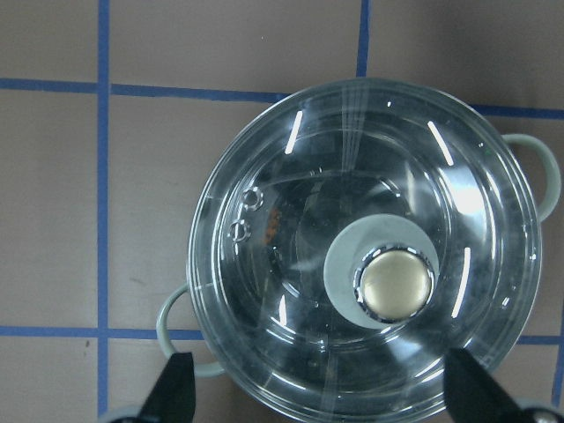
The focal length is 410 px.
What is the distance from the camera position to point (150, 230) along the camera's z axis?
40.0cm

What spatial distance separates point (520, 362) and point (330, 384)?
26.0cm

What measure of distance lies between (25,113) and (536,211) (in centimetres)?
43.7

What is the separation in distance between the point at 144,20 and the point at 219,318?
281 mm

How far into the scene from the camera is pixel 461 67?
0.396 metres

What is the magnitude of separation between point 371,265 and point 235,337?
0.393 ft

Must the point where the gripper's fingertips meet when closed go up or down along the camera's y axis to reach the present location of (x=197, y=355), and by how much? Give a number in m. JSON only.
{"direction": "down", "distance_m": 0.090}

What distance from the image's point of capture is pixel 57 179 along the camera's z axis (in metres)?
0.389

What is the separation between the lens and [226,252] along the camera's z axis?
0.287 meters

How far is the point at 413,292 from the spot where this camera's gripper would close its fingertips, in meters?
0.084

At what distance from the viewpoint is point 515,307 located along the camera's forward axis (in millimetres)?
286

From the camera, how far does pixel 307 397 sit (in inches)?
11.44

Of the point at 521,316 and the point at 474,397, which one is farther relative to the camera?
the point at 521,316

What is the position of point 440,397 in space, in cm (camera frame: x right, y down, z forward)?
(11.2, 13.5, 29.4)

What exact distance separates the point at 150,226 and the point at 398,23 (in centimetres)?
30.9

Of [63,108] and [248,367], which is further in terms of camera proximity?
[63,108]

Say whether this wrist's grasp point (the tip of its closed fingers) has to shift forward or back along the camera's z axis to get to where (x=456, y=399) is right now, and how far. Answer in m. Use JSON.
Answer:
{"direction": "back", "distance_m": 0.025}

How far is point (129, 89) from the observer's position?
1.258 feet

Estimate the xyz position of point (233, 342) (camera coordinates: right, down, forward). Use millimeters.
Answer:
(-37, 92, 284)

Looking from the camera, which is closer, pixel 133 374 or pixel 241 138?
pixel 241 138

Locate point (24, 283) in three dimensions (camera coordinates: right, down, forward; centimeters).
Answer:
(-25.7, 7.1, 39.9)

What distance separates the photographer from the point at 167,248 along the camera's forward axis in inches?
15.89

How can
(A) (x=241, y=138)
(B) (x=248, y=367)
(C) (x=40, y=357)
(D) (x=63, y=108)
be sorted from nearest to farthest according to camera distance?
(A) (x=241, y=138)
(B) (x=248, y=367)
(D) (x=63, y=108)
(C) (x=40, y=357)

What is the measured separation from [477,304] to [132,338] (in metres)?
0.322

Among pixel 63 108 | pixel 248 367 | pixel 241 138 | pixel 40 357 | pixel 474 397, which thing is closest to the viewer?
pixel 474 397

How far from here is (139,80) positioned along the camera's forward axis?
38.3 centimetres

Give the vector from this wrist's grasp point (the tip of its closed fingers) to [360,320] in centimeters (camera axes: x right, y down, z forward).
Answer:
(3.3, 0.7, 8.3)
